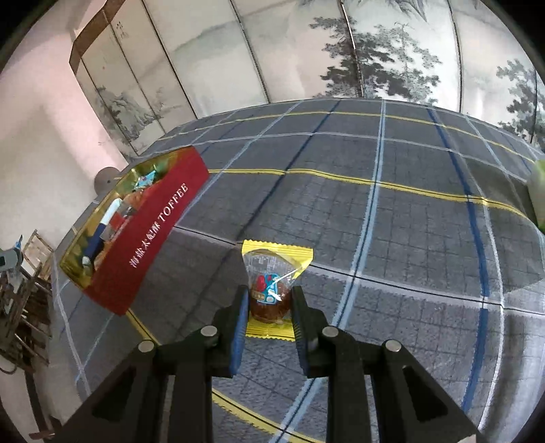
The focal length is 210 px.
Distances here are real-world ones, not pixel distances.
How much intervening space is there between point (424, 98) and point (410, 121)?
2.141 feet

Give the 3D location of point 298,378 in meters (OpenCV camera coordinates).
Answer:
(0.017, 0.082, 0.101)

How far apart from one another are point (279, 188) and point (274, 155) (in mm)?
80

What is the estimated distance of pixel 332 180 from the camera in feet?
0.68

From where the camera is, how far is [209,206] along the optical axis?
0.24m

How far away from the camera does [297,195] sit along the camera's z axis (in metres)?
0.20

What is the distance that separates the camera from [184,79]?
3.013 feet

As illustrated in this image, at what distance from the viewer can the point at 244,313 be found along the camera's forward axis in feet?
0.33

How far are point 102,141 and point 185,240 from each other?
319.5 cm

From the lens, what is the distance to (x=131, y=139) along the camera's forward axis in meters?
1.52

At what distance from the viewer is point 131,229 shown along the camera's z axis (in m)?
0.18

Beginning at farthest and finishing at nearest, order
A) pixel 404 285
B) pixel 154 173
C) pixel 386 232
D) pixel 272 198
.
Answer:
pixel 154 173, pixel 272 198, pixel 386 232, pixel 404 285

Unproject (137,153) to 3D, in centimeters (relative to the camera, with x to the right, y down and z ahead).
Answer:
(-130.3, -81.7, 167.3)

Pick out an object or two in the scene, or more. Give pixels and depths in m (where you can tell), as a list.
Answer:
- checked tablecloth (391, 218): 0.154 m
- green packet (538, 194)
- tin (150, 231): 0.200 m
- yellow-edged snack packet (272, 269): 0.119 m

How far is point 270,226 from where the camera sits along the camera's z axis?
186 mm

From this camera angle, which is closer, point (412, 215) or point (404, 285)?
point (404, 285)

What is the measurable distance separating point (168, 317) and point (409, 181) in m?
0.26

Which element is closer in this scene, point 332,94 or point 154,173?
point 154,173
